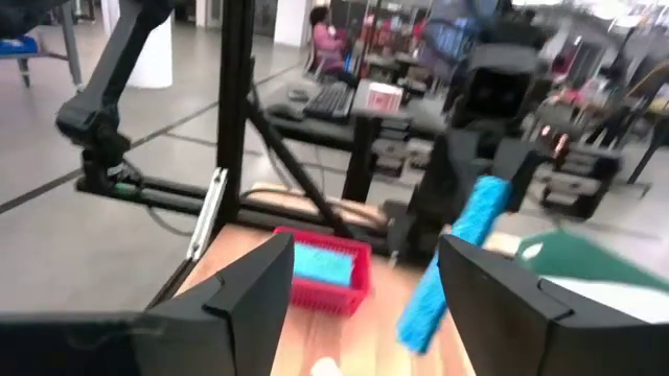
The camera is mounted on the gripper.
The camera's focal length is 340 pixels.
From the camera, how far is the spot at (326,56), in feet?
Roughly 13.4 feet.
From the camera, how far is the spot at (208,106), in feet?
Roughly 13.2 feet.
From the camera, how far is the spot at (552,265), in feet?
Roughly 1.9 feet.
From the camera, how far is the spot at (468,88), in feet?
Roughly 0.9 feet.
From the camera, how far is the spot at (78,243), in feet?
Roughly 5.5 feet.
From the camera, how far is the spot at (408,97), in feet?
Roughly 3.9 feet.
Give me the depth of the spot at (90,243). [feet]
Roughly 5.6 feet.
